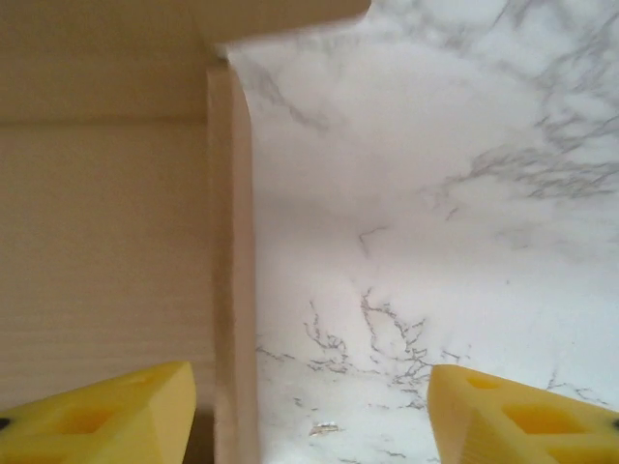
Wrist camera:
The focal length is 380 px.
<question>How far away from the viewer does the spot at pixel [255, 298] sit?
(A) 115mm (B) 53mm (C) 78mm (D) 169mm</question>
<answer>D</answer>
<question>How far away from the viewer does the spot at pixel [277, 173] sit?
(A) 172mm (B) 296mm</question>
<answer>A</answer>
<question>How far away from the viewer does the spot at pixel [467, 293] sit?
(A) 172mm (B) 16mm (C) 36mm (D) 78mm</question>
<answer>A</answer>
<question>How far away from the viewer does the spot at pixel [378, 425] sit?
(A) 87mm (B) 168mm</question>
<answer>B</answer>
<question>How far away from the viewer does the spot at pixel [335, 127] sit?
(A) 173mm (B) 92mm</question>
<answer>A</answer>
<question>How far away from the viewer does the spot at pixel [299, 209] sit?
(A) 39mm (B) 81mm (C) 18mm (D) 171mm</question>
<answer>D</answer>
